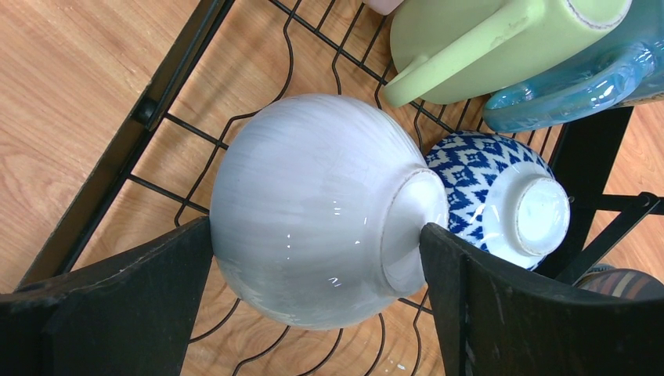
### How far forward, along the gripper's axis, is the green mug at x=471, y=46 from the tips of the jaws?
6.7 cm

### distance from fingertips to the blue mug at x=611, y=76?
16.4 cm

### Along the approach direction, how far must the gripper still advance to reach the patterned bowl at x=506, y=195?
4.3 cm

### Test item: indicate whether the green mug at x=471, y=46 is located left or right of the gripper.
right

### Lateral shift needed to align the end effector with the white bowl at x=328, y=196?
right by 0.6 cm

